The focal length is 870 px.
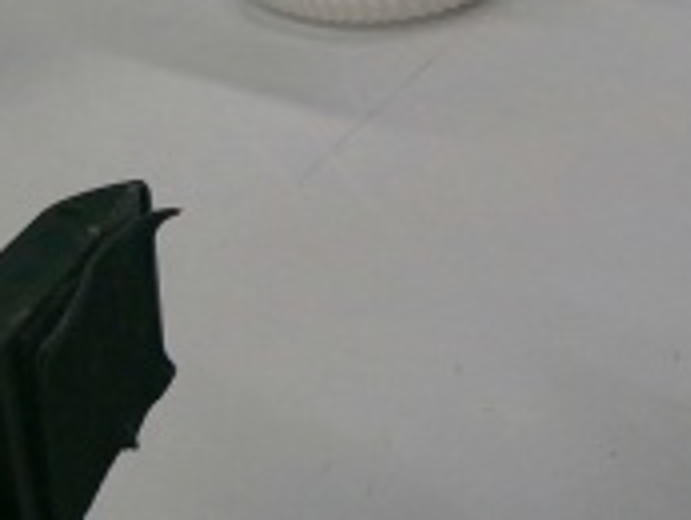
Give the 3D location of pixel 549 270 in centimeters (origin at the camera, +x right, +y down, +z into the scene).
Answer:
(4.9, 0.2, 20.6)

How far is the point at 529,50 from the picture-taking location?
0.283 m

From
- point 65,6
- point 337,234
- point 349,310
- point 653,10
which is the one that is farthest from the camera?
point 65,6

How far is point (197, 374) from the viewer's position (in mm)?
199

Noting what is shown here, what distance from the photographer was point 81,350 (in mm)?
76

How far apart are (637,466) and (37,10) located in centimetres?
31.9

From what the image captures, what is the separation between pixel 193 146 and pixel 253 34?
7.3 cm

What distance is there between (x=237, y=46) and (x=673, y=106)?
6.16 inches

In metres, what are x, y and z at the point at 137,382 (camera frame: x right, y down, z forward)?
(-0.021, 0.012, 0.090)

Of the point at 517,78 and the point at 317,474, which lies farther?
the point at 517,78

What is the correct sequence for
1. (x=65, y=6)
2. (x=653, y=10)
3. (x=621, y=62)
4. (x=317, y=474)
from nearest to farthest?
(x=317, y=474) < (x=621, y=62) < (x=653, y=10) < (x=65, y=6)

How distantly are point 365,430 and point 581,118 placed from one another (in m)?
0.121

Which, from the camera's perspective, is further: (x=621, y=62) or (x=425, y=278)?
(x=621, y=62)

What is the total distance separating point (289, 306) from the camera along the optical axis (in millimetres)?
211

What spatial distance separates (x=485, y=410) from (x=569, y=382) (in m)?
0.019

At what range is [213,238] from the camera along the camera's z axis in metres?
0.236

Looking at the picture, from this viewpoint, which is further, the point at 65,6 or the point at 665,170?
the point at 65,6

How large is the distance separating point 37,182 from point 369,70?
112 mm

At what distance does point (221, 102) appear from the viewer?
0.951 feet

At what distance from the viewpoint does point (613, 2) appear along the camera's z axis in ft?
0.982

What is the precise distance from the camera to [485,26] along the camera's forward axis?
300 millimetres

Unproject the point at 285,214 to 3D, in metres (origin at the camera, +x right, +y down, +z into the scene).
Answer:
(-0.016, -0.013, 0.238)

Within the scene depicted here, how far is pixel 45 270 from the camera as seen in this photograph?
77 mm
